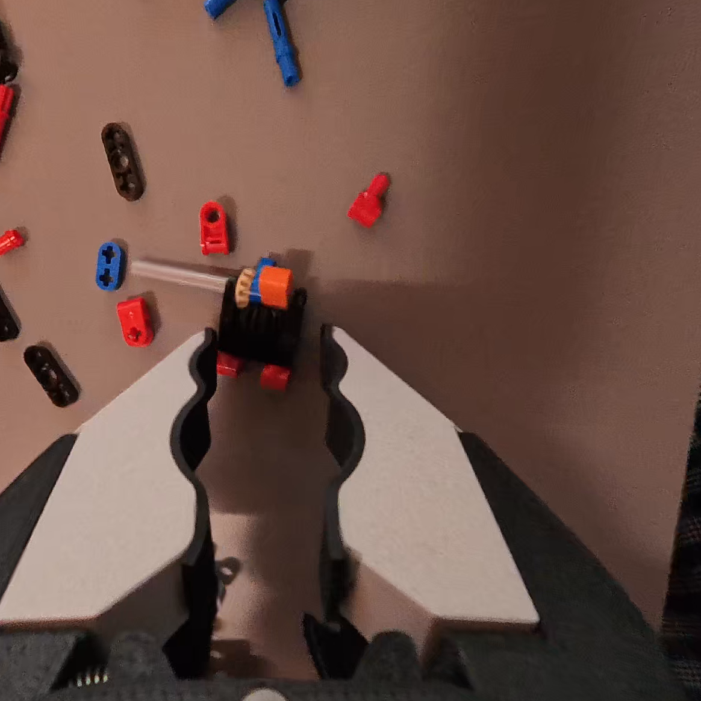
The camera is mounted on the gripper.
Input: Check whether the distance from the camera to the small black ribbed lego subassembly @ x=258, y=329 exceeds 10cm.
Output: Yes.
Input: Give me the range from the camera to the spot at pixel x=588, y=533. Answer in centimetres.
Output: Estimated at 16.3cm.
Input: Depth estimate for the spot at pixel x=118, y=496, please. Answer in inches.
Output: The spot at pixel x=118, y=496 sits about 2.8in away.
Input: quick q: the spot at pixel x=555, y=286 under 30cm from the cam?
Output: Yes.
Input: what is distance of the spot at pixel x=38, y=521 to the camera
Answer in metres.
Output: Depth: 0.066m.
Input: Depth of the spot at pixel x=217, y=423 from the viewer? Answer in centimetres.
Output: I'd say 15.3cm.
